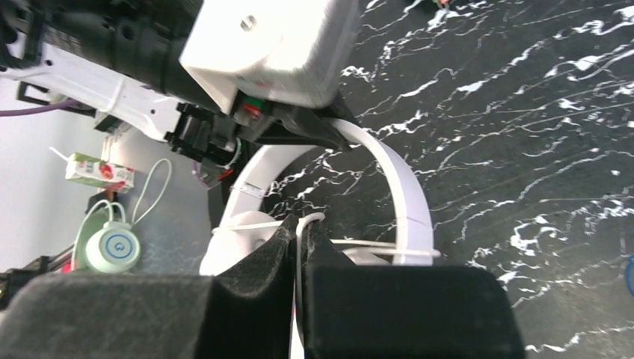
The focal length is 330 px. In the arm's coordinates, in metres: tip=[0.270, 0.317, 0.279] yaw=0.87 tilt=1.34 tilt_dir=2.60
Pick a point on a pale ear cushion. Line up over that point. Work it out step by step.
Pale ear cushion: pixel (232, 243)
Spot straight below the gripper: (441, 279)
Gap right in the image ≈ -0.100 m
Gap up in the image ≈ 0.013 m
Image right, in the arm's axes = (cos(yaw), sin(yaw)) = (cos(0.87), sin(0.87)) = (0.645, 0.764)
Image up, in the arm's axes = (-sin(yaw), cos(yaw)) = (-0.764, 0.645)
Move = gap right · image right + gap up · image up = -0.100 · (0.645, 0.764) + 0.013 · (-0.764, 0.645) = (-0.074, -0.068) m
Goal = tip + move = (0.270, 0.317) + (-0.074, -0.068) = (0.196, 0.249) m
Distance to move = √((-0.074)² + (-0.068)²) = 0.100 m
Already lined up (within 0.02 m)? 0.100 ≥ 0.02, so no
